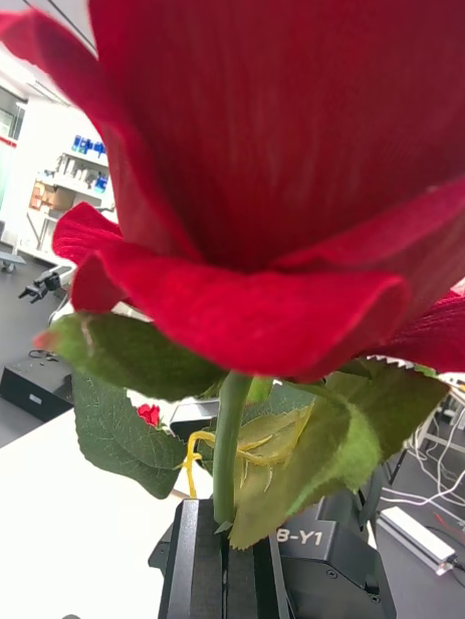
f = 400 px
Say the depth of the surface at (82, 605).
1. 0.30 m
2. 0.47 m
2. 0.47 m

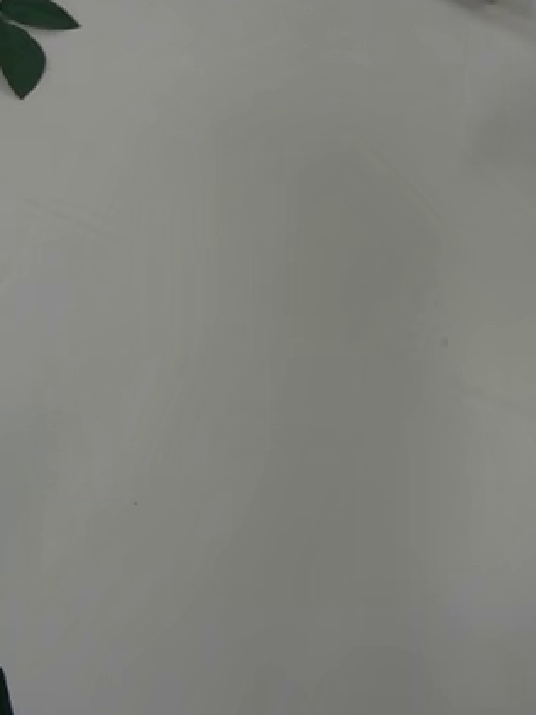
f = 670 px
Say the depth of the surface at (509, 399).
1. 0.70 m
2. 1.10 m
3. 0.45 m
3. 0.45 m

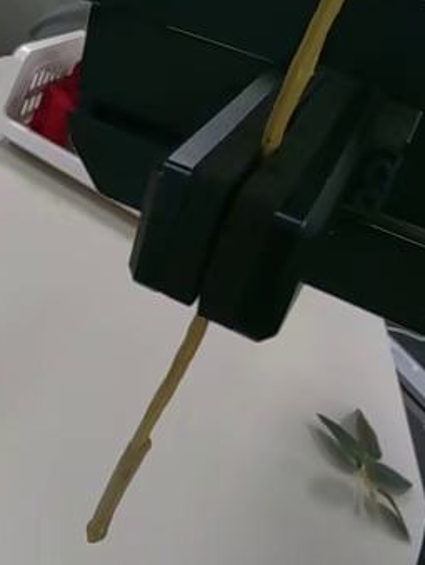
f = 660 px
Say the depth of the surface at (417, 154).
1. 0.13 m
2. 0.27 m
1. 0.13 m

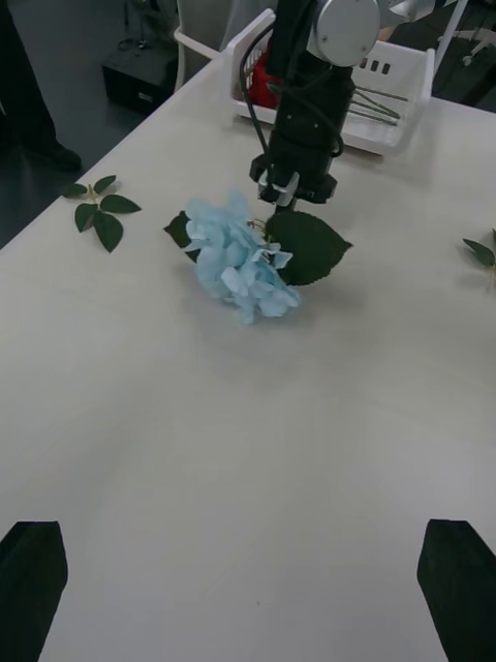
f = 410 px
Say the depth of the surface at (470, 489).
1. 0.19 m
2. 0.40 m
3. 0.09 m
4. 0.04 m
2. 0.40 m

